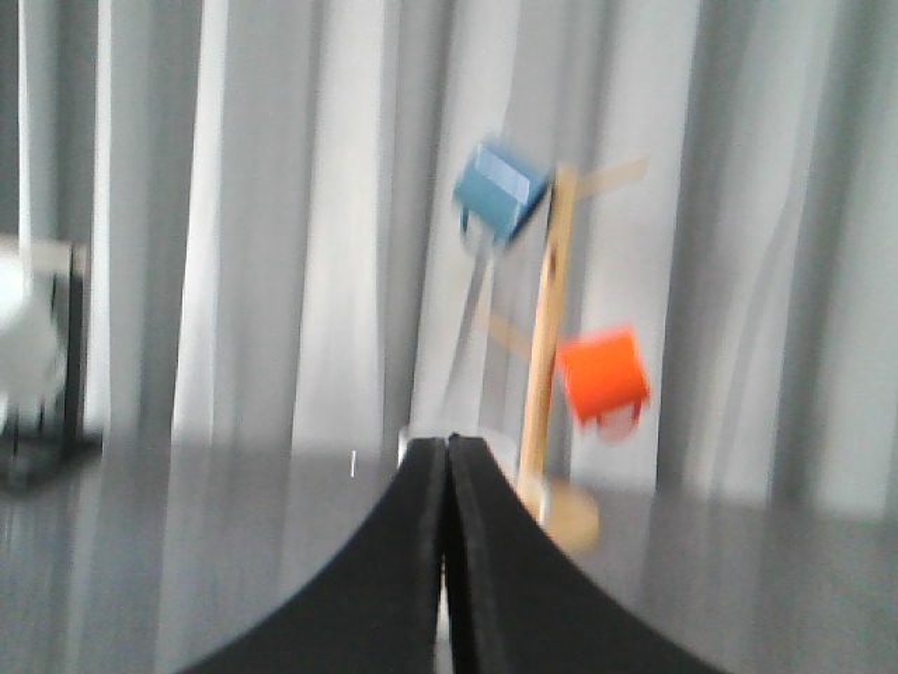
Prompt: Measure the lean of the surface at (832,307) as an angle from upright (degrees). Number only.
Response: 3

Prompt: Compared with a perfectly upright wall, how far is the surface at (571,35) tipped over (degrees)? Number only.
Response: 2

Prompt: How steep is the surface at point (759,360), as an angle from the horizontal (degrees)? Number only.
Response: 88

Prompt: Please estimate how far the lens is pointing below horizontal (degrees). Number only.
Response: 8

